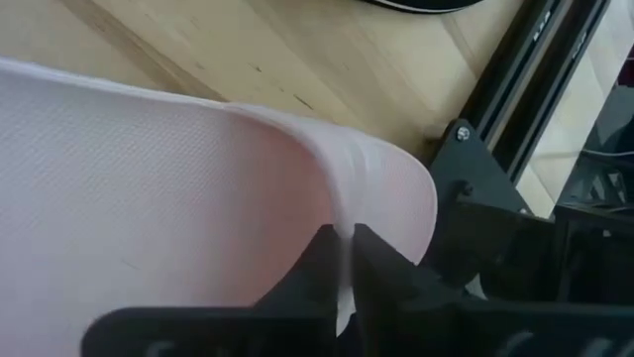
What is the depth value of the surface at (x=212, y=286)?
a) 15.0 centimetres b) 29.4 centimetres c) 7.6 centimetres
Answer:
a
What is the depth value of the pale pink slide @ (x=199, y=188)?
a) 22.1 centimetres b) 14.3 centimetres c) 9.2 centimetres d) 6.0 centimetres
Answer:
b
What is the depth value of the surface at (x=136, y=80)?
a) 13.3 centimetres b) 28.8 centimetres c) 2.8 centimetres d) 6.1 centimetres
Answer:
a
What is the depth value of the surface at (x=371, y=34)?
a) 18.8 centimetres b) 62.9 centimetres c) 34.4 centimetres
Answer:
a
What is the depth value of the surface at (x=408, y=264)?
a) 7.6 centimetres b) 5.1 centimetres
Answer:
a
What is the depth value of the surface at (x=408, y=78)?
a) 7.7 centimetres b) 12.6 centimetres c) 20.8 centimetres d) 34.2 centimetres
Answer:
c
